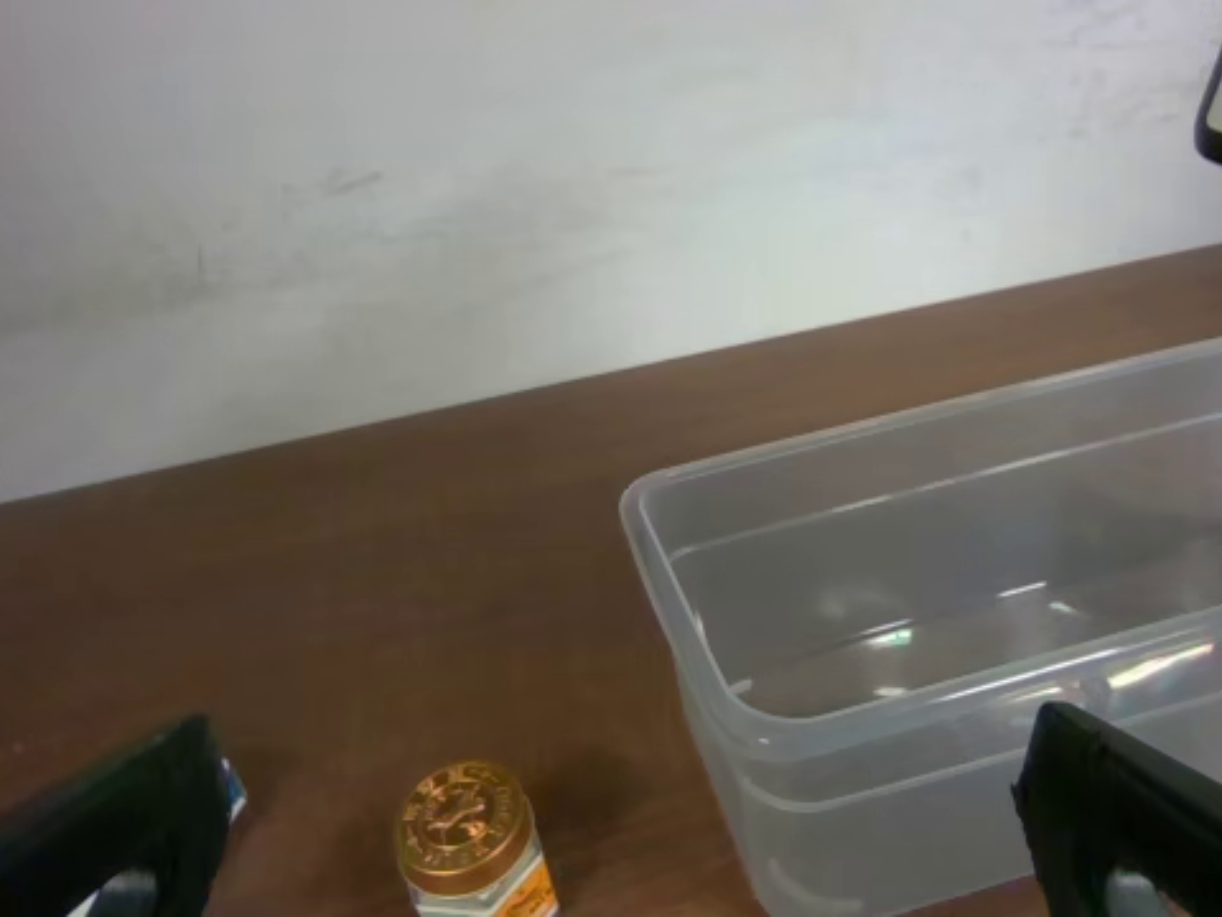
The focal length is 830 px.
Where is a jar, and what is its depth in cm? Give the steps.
Position in the image: (472, 867)
Edges: (400, 868), (532, 830)
Size in pixels = sqrt((532 - 400)^2 + (868 - 830)^2) = 137 px
True size ≈ 3.8 cm
Distance = focal length * true size / size in pixels = 830 * 3.8 / 137 = 23.0 cm
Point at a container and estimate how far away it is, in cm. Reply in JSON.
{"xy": [943, 564], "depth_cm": 34.2}
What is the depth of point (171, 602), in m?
0.45
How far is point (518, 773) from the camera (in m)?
0.32
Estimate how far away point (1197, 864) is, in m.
0.07
